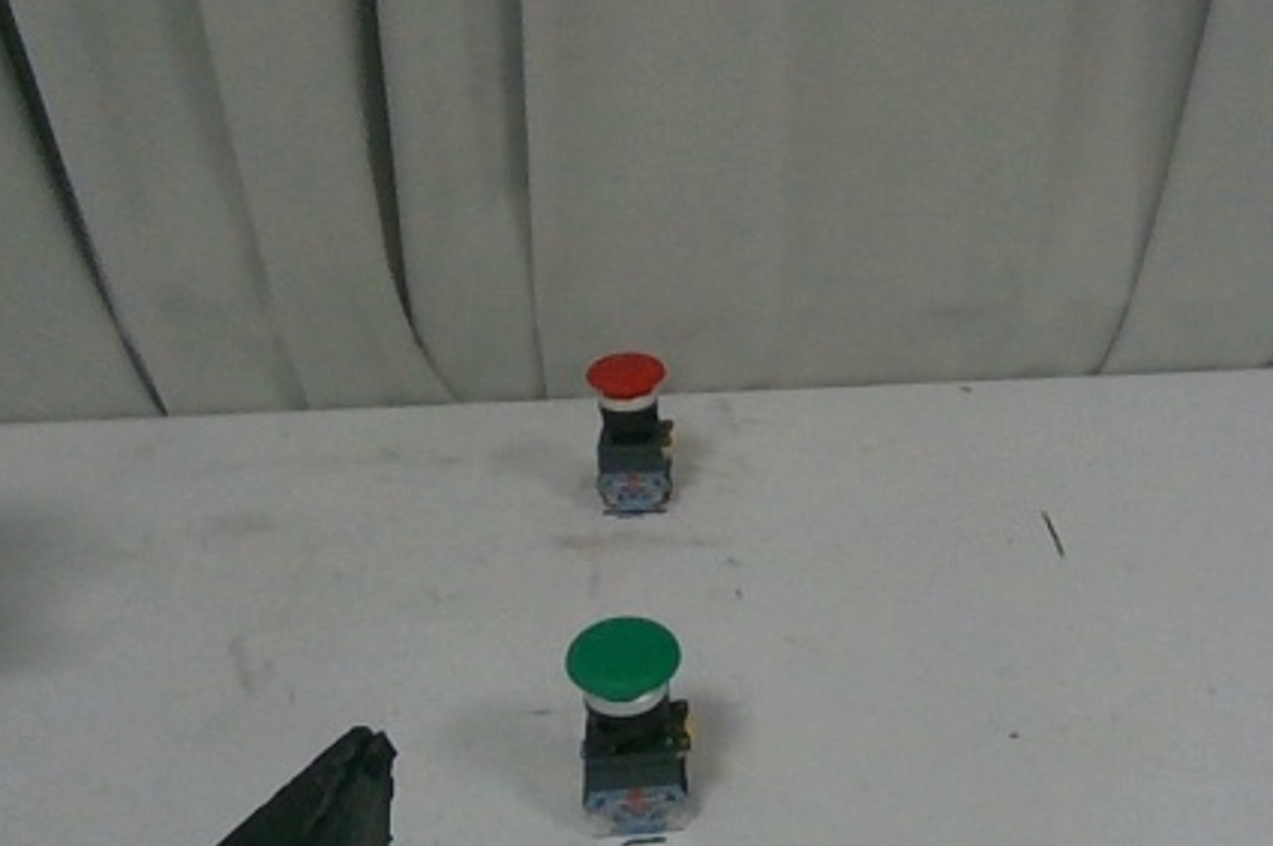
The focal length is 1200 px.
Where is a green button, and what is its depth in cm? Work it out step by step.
Location: (625, 658)
Edges: (573, 683), (670, 634)
Span in pixels = sqrt((670 - 573)**2 + (683 - 634)**2) = 109 px
Real span ~ 3.7 cm
Depth = focal length * real span / span in pixels = 1200 * 3.7 / 109 = 40.7 cm
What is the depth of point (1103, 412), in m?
0.688
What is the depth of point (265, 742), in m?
0.474
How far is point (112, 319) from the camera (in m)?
0.667
